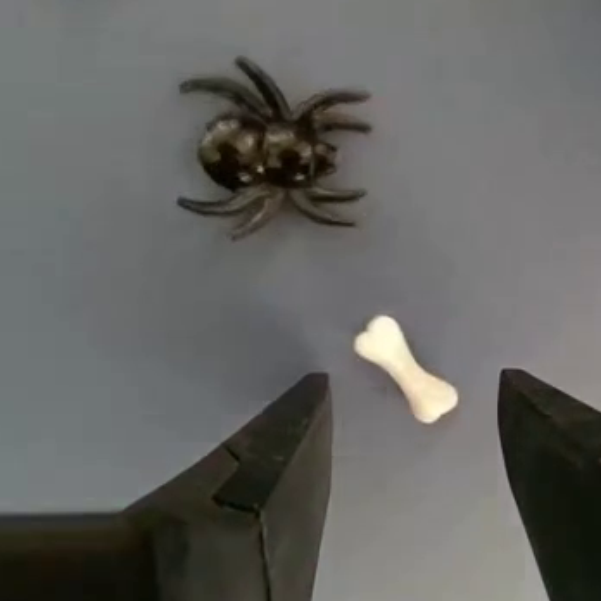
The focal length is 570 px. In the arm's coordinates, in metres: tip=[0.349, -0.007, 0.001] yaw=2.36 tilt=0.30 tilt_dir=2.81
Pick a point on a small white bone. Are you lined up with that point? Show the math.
Small white bone: at (380, 342)
Going straight down, the gripper lands at: (399, 396)
Error right in the picture: about -0.005 m
Error up in the picture: about 0.012 m
Picture right, in the arm's axes = (cos(yaw), sin(yaw)) = (cos(2.36), sin(2.36)) = (-0.710, 0.704)
Picture up, in the arm's axes = (-sin(yaw), cos(yaw)) = (-0.704, -0.710)
Move = error right * picture right + error up * picture up = -0.005 * (-0.710, 0.704) + 0.012 * (-0.704, -0.710) = (-0.005, -0.012) m
Goal = tip + move = (0.349, -0.007) + (-0.005, -0.012) = (0.344, -0.019) m
Length of the move = sqrt((-0.005)^2 + (-0.012)^2) = 0.013 m
Lined up (within 0.02 m)? 0.013 < 0.02, so yes
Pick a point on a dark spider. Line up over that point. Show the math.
Dark spider: at (265, 156)
Going straight down, the gripper lands at: (399, 396)
Error right in the picture: about -0.026 m
Error up in the picture: about 0.046 m
Picture right, in the arm's axes = (cos(yaw), sin(yaw)) = (cos(2.36), sin(2.36)) = (-0.710, 0.704)
Picture up, in the arm's axes = (-sin(yaw), cos(yaw)) = (-0.704, -0.710)
Move = error right * picture right + error up * picture up = -0.026 * (-0.710, 0.704) + 0.046 * (-0.704, -0.710) = (-0.014, -0.051) m
Goal = tip + move = (0.349, -0.007) + (-0.014, -0.051) = (0.335, -0.058) m
Length of the move = sqrt((-0.014)^2 + (-0.051)^2) = 0.053 m
Lined up to begin with (within 0.02 m)? 0.053 >= 0.02, so no
